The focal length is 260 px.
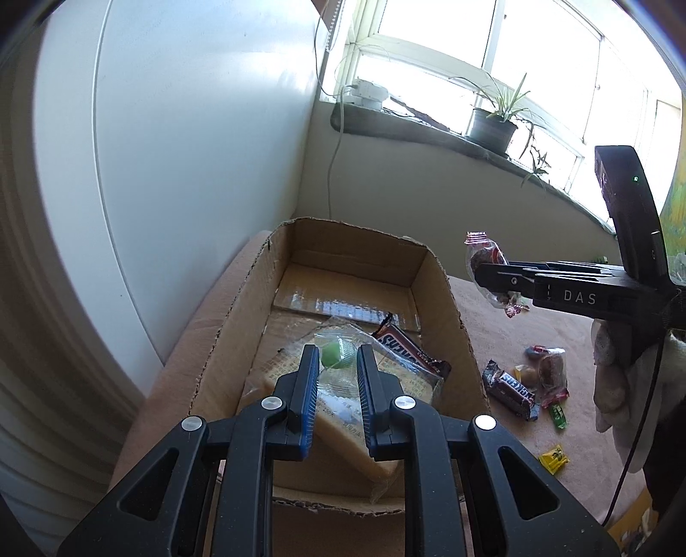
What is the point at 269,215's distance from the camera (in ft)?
1.540

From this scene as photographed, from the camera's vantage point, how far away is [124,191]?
4.21 inches

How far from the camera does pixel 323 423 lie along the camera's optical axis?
142mm

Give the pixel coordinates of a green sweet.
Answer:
(335, 356)

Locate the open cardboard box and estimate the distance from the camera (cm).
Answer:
(458, 327), 20.1 cm

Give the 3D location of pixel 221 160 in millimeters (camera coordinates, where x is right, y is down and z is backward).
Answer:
(-117, -124, -224)

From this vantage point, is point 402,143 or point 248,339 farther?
point 402,143

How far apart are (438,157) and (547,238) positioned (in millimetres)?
497

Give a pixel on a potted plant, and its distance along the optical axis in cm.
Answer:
(493,124), 54.6 cm

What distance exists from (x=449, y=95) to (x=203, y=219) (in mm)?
1409

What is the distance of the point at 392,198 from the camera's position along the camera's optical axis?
680mm

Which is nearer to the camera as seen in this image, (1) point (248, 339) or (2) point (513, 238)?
(1) point (248, 339)

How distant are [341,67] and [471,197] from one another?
3.135ft

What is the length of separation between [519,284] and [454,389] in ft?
0.302

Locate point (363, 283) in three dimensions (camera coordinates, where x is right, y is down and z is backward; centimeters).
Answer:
(2.9, -0.1, -30.9)

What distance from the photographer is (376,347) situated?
178 millimetres

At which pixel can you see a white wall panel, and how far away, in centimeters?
(193,150), 16.9 centimeters

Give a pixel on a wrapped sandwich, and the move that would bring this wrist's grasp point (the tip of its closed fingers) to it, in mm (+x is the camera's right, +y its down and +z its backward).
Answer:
(343, 411), offset (3, 41, -15)

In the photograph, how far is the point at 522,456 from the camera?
0.153 feet

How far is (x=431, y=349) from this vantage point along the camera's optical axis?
0.233 m

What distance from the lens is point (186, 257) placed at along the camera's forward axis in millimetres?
207

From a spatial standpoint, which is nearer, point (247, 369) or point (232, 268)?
point (247, 369)

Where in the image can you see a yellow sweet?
[554,459]
